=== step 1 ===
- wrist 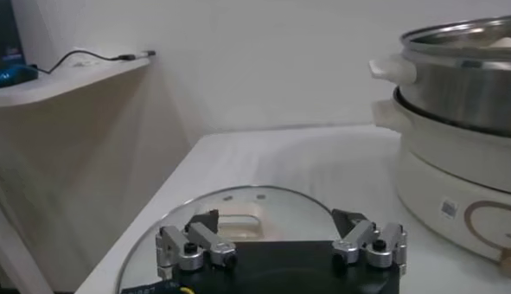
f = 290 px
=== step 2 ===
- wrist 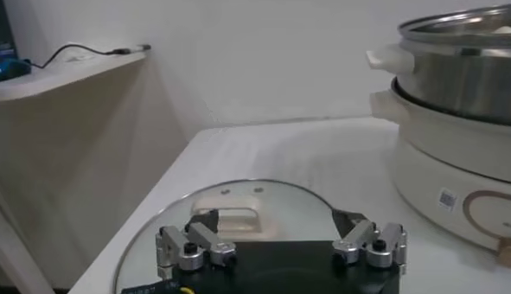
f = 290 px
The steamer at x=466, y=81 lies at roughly 9.6 in from the camera.
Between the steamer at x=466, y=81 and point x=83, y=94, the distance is 32.4 in.
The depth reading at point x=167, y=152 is 31.2 in.
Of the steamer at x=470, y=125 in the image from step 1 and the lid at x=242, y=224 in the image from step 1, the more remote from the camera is the lid.
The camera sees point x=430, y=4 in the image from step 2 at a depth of 22.1 in.
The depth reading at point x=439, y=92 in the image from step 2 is 10.7 in.
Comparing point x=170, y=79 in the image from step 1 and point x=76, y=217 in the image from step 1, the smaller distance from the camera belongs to point x=170, y=79 in the image from step 1.
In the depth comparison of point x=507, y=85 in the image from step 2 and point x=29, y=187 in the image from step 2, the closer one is point x=507, y=85 in the image from step 2.
